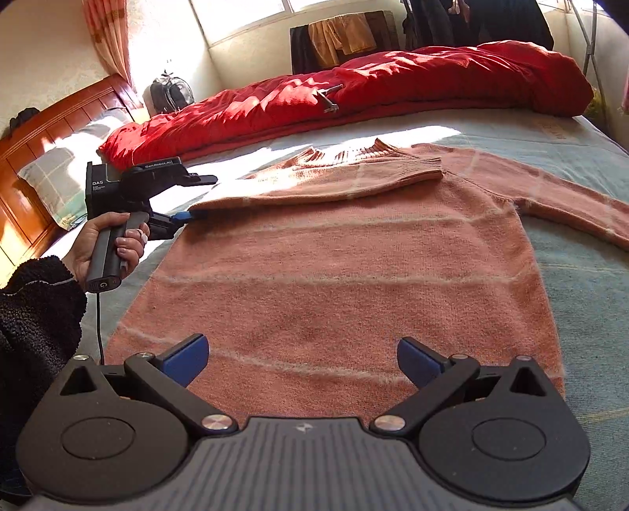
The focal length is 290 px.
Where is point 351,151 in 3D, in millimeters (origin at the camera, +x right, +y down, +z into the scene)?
(83, -210, 484)

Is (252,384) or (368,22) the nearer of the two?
(252,384)

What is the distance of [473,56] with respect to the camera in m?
0.502

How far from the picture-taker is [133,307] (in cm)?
34.0

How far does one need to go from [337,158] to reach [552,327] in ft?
1.379

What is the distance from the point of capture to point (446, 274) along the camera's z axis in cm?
23.7

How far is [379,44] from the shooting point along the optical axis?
1.286 meters

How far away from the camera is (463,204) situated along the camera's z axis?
0.976 feet

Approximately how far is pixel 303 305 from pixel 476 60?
73.6cm

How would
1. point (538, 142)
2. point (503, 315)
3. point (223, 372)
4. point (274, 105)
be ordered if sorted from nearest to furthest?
1. point (503, 315)
2. point (223, 372)
3. point (538, 142)
4. point (274, 105)

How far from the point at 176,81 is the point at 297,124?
1.459 metres

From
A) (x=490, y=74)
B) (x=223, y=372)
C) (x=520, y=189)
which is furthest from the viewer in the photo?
(x=490, y=74)

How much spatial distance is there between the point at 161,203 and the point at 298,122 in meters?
0.413

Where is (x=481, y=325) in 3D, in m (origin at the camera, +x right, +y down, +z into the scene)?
(0.136, 0.042, 0.191)

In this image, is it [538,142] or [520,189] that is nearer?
[520,189]

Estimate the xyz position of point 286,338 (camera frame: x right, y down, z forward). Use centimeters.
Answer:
(-1.5, 5.9, 25.0)

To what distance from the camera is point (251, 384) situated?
0.223 m

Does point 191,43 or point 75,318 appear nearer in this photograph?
point 75,318

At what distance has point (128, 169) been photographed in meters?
0.309

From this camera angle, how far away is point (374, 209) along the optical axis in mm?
339

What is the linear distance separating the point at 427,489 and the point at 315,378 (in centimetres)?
18.2

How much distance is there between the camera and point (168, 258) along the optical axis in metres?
0.400

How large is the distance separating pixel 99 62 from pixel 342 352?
1.914 m
